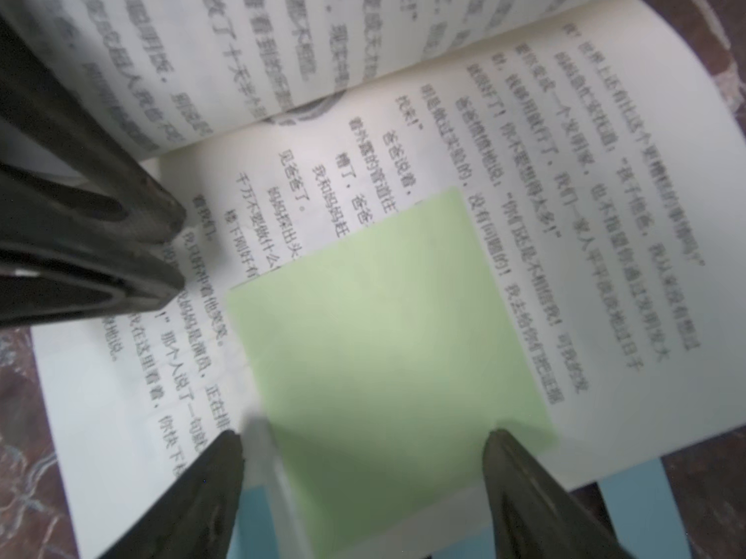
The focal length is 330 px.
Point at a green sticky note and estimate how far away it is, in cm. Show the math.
Pixel: (378, 334)
Edges: (270, 422), (511, 322)
Size in the image = √((511 - 270)² + (422 - 322)²) = 261 px
Actual size ≈ 8.2 cm
Distance from the camera = focal length × actual size / size in the image = 330 × 8.2 / 261 = 10.4 cm
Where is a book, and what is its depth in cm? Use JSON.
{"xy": [487, 242], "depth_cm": 10.5}
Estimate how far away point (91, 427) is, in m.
0.110
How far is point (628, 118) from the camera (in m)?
0.104
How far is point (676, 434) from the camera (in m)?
0.105
